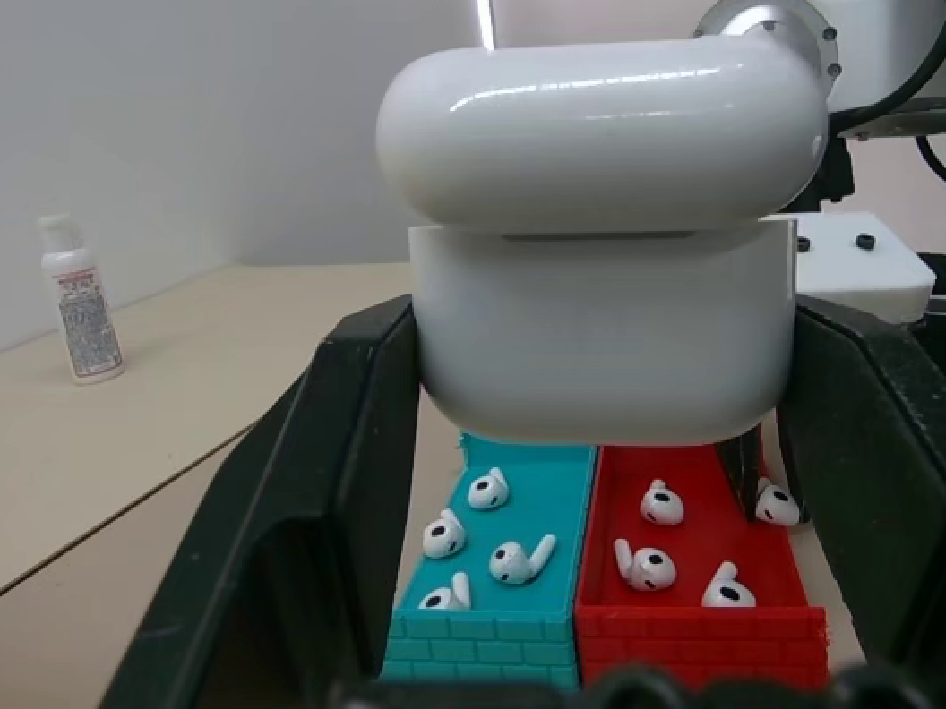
**how wide would u say the earbud seen at (x=645, y=570) is
Report lengths in cm.**
1.5 centimeters

**Tell me how long the earbud seen at (x=645, y=570) is, end to end. Report lengths in cm.**
2.3 centimeters

